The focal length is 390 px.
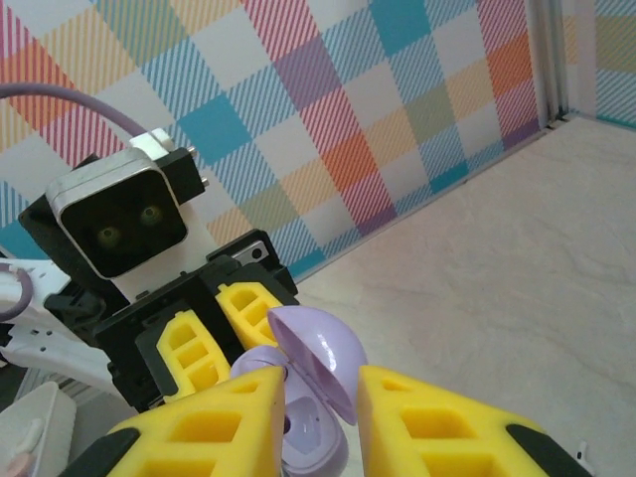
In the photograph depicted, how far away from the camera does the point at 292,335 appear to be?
12.2cm

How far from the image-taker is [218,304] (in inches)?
6.80

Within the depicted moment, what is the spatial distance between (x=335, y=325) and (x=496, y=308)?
45.4 centimetres

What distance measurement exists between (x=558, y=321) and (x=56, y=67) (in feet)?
2.383

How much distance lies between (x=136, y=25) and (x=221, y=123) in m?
0.171

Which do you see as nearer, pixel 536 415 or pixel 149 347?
pixel 149 347

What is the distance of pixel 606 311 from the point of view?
17.35 inches

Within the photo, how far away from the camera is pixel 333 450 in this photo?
108mm

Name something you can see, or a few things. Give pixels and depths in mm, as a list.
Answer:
- open case (320,447): 108 mm

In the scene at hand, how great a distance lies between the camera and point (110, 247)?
0.514 ft

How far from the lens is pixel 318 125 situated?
0.670 m

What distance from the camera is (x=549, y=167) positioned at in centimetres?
65.0

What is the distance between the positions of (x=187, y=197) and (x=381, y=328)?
440mm

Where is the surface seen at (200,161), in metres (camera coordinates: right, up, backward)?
(-0.186, 0.129, -0.643)

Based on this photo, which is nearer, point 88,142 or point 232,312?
point 232,312

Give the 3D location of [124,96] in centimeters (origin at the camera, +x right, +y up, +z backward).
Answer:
(-27.6, 20.9, -56.7)

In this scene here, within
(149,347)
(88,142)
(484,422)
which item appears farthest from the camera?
(88,142)

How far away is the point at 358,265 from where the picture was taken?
68.6cm
